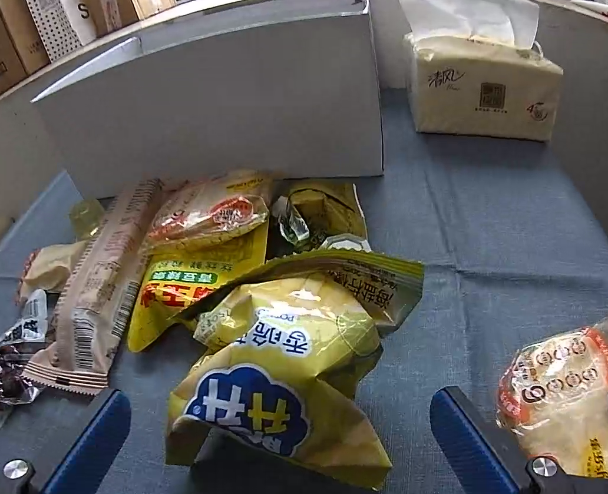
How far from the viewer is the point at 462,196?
23.4 cm

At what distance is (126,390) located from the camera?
0.539ft

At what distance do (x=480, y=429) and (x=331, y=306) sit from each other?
5.9cm

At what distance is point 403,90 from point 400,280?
33.5cm

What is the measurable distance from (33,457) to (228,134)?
0.820 ft

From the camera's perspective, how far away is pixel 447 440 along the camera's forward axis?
9.4cm

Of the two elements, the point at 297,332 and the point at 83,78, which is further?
the point at 83,78

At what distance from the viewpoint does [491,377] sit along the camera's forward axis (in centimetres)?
14.3

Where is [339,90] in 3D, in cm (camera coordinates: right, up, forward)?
(2.4, 10.1, 21.9)

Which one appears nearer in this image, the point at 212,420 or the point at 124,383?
the point at 212,420

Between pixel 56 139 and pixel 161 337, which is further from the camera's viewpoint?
pixel 56 139

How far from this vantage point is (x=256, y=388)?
97 millimetres

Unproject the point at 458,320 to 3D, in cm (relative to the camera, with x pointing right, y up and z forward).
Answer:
(7.8, -3.5, 16.7)

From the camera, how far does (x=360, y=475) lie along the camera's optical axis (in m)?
0.110

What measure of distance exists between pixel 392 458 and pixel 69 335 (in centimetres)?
18.3

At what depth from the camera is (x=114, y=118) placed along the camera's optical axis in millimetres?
248

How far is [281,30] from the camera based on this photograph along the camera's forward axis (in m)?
0.194
